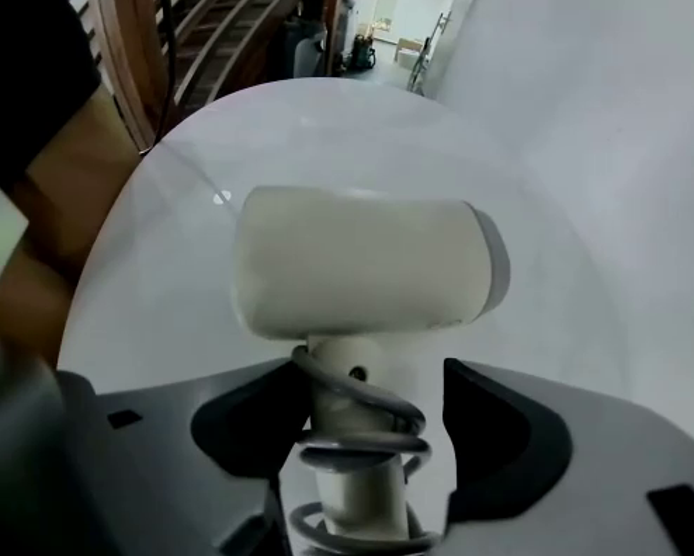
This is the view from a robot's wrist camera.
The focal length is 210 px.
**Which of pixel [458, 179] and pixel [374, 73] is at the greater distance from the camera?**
Pixel [374, 73], by depth.

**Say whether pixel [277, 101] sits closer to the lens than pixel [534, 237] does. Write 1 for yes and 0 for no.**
0

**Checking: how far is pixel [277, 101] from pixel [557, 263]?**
~20.0 in

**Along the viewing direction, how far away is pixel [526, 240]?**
That's 9.2 in.

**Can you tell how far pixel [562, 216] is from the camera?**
10.0 in.

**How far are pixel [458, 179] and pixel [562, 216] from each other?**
Estimated: 8.9 in.

